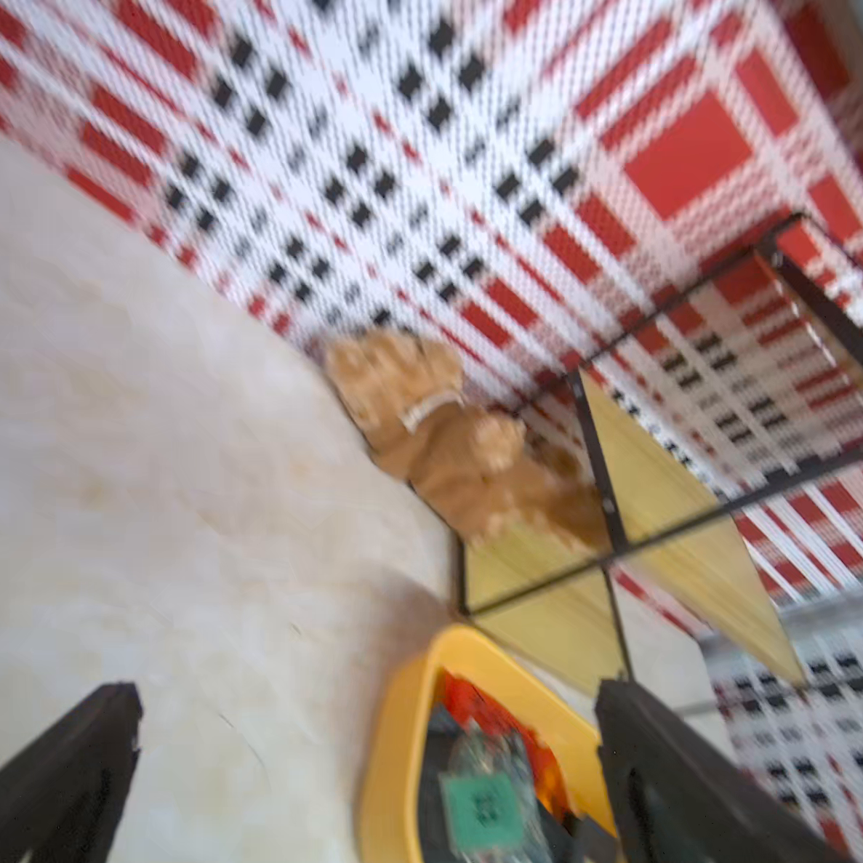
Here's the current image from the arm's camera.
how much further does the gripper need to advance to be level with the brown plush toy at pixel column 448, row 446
Roughly 30.5 cm
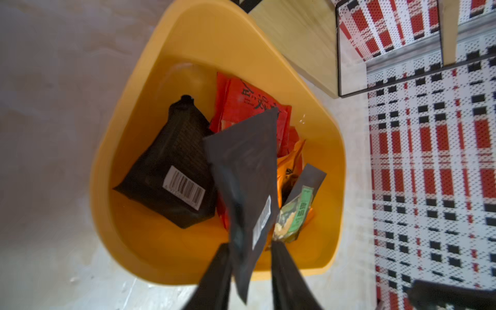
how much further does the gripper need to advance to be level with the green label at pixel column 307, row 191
Roughly 9.2 cm
